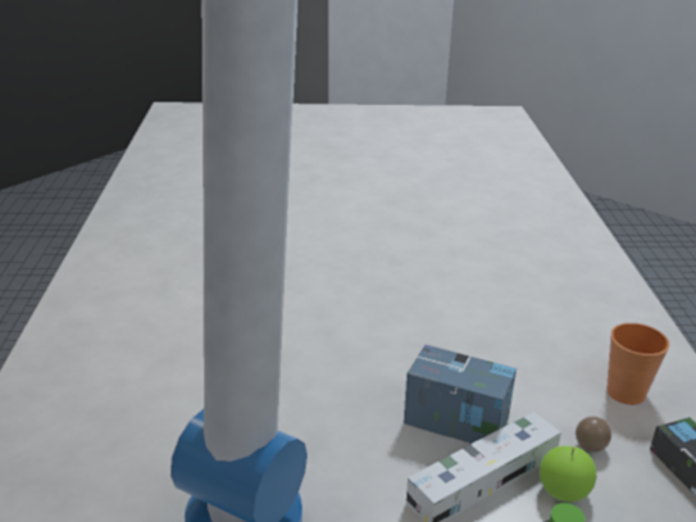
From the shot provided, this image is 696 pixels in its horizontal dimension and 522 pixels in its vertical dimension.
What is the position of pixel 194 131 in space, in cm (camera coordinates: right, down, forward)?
(-36.5, -30.6, 184.6)

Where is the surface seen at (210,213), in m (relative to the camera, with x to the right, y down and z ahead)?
(-0.112, -0.038, 0.632)

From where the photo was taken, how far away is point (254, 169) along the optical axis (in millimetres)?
607

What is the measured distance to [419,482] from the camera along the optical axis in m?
0.813

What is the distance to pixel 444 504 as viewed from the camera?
2.628ft

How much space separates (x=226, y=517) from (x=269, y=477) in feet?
0.257

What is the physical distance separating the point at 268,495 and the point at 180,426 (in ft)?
0.858

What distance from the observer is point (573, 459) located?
82.2 centimetres

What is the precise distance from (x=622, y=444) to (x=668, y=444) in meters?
0.059

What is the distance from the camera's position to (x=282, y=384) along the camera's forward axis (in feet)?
3.349

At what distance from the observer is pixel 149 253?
4.352ft

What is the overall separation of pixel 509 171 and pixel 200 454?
1.127 meters

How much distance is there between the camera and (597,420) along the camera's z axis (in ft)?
2.951

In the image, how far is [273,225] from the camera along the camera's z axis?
2.085 feet

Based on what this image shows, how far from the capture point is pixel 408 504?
0.836 meters

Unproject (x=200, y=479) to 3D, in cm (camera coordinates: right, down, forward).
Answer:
(-14.0, 20.7, 72.9)
